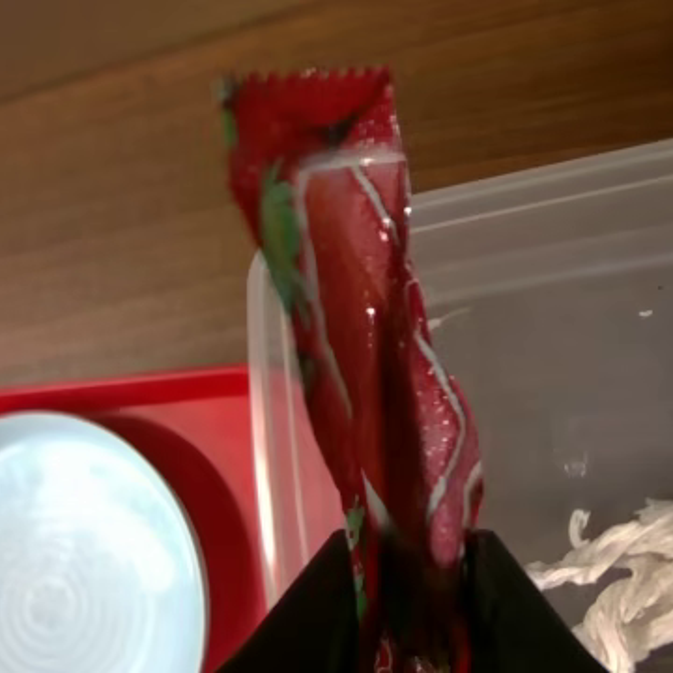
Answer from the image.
Would you need to slide right to line up with the red tray at (176,412)? No
With 30 cm more along my pointing direction, would I still be short of the red tray at (176,412)? No
